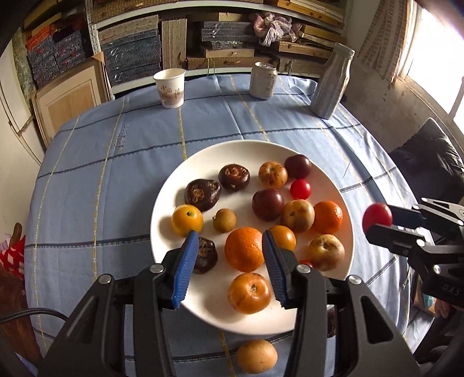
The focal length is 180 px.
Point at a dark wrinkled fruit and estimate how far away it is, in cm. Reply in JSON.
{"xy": [202, 192], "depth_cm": 21.4}
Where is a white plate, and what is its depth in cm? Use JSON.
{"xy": [206, 300], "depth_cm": 16.0}
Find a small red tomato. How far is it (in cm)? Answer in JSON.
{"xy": [300, 189], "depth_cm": 22.7}
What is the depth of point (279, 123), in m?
0.36
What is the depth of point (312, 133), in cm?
34.9
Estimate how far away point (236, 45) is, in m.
0.91
